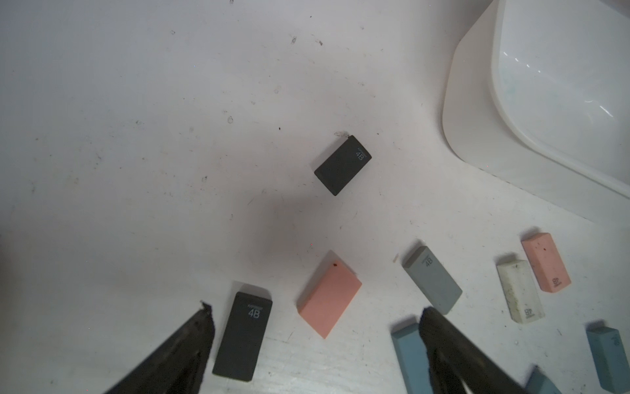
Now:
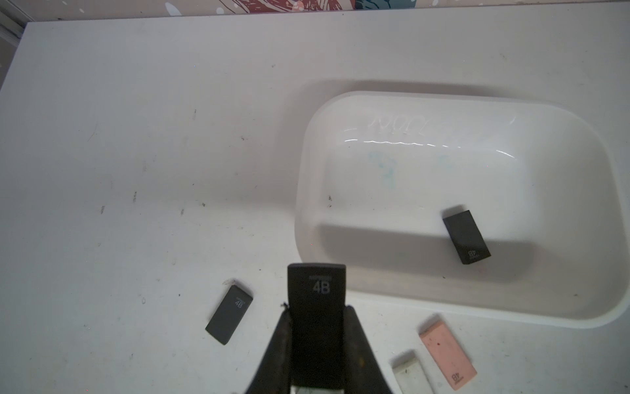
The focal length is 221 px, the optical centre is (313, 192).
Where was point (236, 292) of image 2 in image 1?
[357, 143]
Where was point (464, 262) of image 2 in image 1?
hidden
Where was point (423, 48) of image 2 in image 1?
[543, 1]
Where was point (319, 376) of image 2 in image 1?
moved
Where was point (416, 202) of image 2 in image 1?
[531, 125]
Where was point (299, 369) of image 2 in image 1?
moved
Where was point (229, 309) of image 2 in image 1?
[347, 158]
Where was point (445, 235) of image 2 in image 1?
hidden
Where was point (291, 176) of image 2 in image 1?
[419, 55]
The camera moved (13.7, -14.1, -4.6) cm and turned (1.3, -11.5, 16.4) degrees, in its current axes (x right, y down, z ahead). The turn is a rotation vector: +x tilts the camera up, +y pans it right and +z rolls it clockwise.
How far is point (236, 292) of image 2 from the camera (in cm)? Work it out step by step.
In image 1: (357, 143)
Lens distortion: small, but non-square pixels can throw off triangulation
Depth by eye ≈ 22.0 cm
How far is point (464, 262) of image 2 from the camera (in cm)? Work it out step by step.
In image 1: hidden, so can't triangulate
Depth by eye ≈ 21.3 cm
